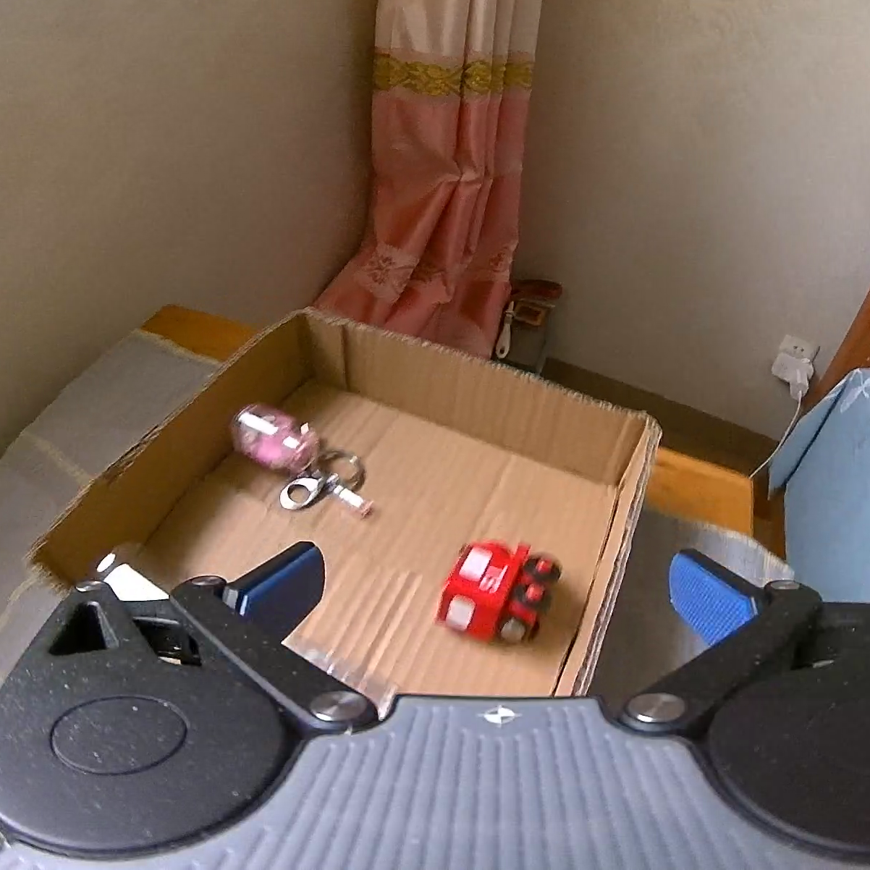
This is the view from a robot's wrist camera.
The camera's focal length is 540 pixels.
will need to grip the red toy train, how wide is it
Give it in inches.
1.9 inches
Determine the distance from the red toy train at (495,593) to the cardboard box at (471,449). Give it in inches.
5.4 inches
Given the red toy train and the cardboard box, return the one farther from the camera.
the cardboard box
